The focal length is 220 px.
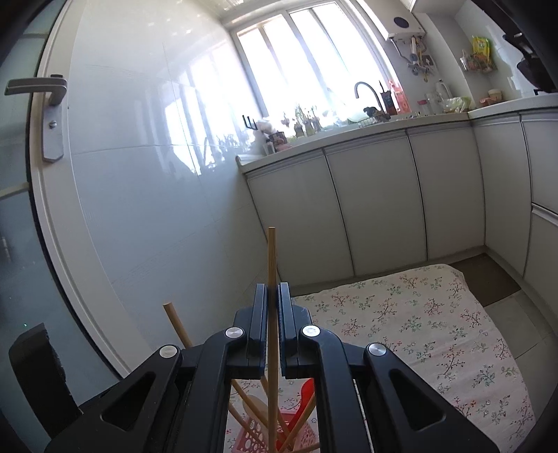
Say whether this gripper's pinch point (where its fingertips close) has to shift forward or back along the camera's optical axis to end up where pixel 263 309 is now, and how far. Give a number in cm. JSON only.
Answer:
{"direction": "back", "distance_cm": 3.3}

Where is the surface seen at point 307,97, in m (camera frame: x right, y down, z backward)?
(0.270, -1.060, -1.380)

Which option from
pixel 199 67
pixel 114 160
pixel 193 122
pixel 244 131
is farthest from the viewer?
pixel 244 131

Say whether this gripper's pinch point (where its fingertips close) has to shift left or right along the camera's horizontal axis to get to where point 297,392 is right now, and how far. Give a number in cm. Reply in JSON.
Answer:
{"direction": "right", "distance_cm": 4.5}

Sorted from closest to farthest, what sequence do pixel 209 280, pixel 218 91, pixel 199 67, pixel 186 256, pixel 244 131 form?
1. pixel 186 256
2. pixel 209 280
3. pixel 199 67
4. pixel 218 91
5. pixel 244 131

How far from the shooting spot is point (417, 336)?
0.324 m

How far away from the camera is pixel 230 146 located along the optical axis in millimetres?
965

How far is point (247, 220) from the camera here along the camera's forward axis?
3.224 feet

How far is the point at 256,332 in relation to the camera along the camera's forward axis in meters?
0.079

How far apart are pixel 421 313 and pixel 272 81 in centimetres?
180.6

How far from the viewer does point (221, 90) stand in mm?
988

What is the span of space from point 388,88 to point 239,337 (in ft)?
5.783

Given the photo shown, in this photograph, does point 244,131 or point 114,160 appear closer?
point 114,160

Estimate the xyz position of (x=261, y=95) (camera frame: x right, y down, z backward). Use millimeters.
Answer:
(-94, -1149, -1481)

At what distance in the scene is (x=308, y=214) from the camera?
100.7 cm

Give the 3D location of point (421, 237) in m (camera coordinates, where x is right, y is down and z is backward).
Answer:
(0.724, 0.011, -0.862)

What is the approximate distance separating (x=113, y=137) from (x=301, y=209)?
2.732ft

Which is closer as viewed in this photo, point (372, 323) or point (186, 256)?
point (372, 323)

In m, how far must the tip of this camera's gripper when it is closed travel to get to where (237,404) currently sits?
0.349

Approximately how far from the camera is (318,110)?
1.359m

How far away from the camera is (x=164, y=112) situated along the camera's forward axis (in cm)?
57.7

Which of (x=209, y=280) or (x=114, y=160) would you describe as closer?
(x=114, y=160)

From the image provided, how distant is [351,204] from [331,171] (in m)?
0.172

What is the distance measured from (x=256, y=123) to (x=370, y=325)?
1.395m

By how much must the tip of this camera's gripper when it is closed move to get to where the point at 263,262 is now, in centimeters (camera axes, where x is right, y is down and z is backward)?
(-4.4, 9.7, -91.3)

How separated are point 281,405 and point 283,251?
2.801ft

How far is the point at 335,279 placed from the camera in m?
1.079
